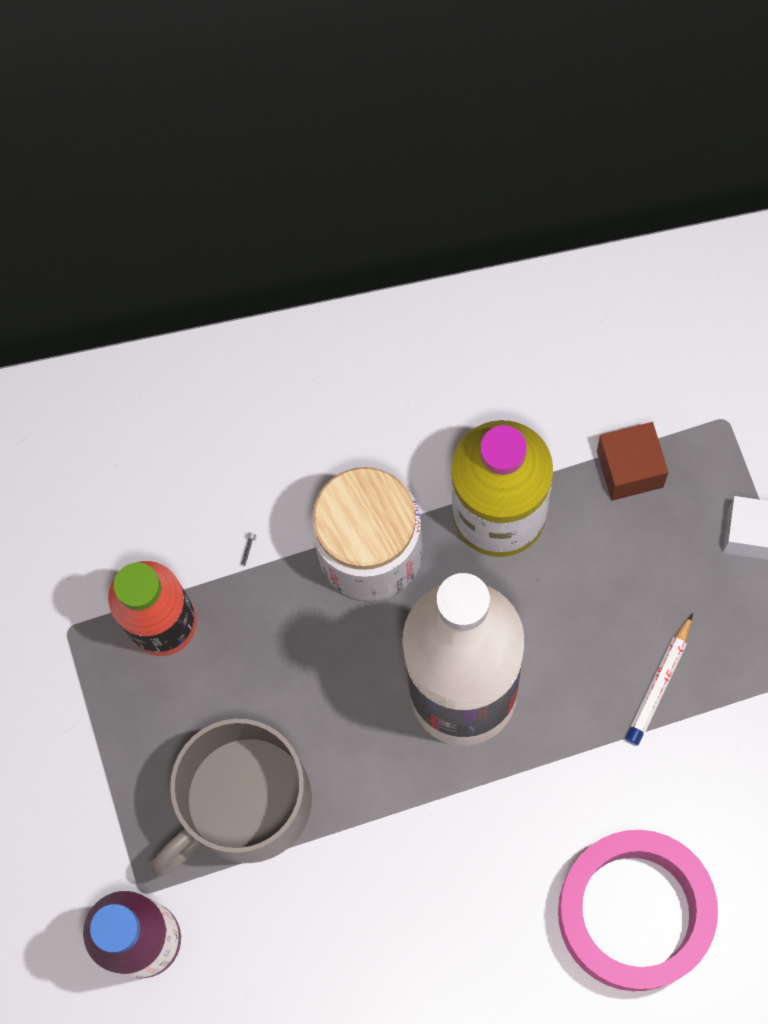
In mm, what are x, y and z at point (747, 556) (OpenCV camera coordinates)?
(263, 32, 1437)

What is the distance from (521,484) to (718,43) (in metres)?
0.569

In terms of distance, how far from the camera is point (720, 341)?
4.867 ft

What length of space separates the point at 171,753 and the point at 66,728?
0.079 metres

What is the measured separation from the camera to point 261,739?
1406 millimetres

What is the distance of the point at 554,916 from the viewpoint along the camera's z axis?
1377 millimetres

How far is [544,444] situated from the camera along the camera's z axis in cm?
134.9

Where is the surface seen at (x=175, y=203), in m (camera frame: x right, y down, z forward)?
(-0.187, -0.276, 1.780)

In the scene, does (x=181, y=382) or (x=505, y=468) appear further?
(x=181, y=382)

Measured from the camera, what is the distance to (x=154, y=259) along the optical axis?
1886 millimetres

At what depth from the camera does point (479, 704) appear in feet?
4.111

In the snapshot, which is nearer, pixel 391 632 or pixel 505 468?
pixel 505 468

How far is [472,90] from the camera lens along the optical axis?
1689 mm

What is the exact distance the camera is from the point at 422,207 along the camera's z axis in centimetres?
189.7

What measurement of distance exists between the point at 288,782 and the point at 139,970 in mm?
175

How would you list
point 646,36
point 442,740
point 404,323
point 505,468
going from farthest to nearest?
1. point 646,36
2. point 404,323
3. point 442,740
4. point 505,468

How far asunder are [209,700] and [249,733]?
0.177ft
